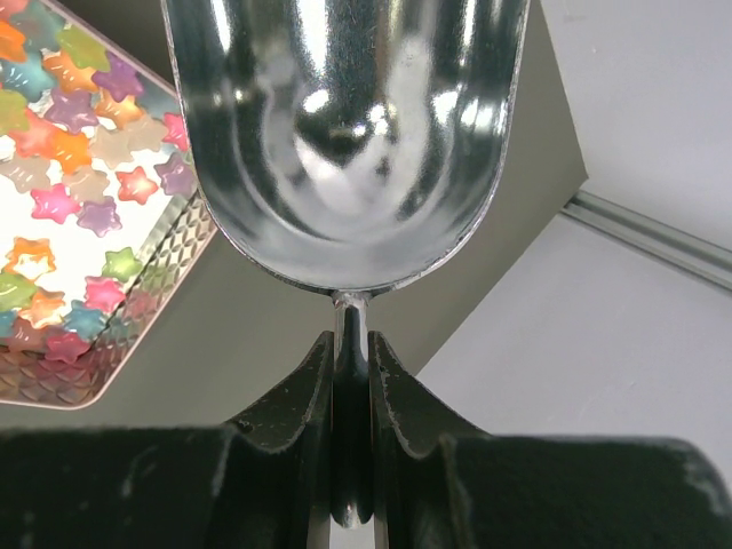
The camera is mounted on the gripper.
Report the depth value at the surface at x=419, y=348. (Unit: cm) 49.0
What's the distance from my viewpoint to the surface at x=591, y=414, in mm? 446
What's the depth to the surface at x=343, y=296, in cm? 12.0
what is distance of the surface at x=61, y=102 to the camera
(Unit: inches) 8.0
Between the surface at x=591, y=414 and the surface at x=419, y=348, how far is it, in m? 0.185
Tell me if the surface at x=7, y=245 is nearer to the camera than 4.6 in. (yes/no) no
